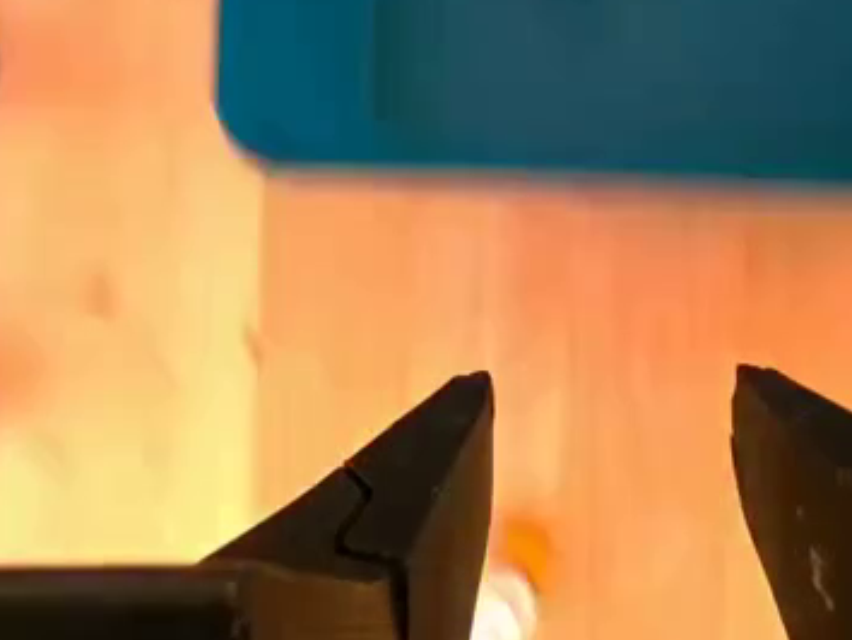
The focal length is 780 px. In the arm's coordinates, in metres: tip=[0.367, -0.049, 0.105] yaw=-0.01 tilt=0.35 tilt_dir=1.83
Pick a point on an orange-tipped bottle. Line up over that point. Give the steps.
Orange-tipped bottle: pixel (509, 588)
Spot straight below the gripper: (610, 314)
Offset right in the image ≈ -0.028 m
Offset up in the image ≈ -0.078 m
Image right, in the arm's axes = (cos(yaw), sin(yaw)) = (cos(-0.01), sin(-0.01)) = (1.000, -0.010)
Image up, in the arm's axes = (-sin(yaw), cos(yaw)) = (0.010, 1.000)
Move = offset right * image right + offset up * image up = -0.028 * (1.000, -0.010) + (-0.078) * (0.010, 1.000) = (-0.029, -0.078) m
New position = tip + move = (0.367, -0.049) + (-0.029, -0.078) = (0.338, -0.127) m
Length of the move = sqrt((-0.029)^2 + (-0.078)^2) = 0.083 m
Lined up before moving (within 0.02 m)? 0.083 >= 0.02, so no
